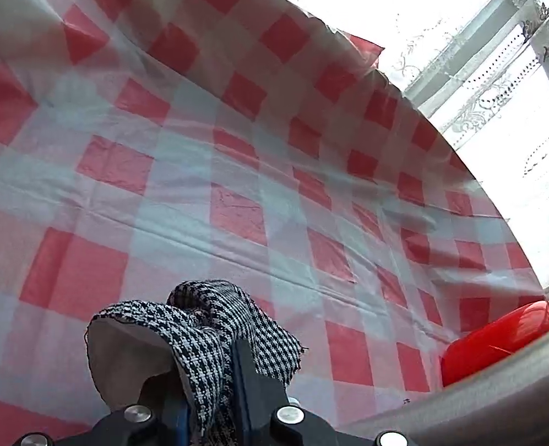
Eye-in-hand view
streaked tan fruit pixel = not in frame
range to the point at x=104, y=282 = 0.18 m
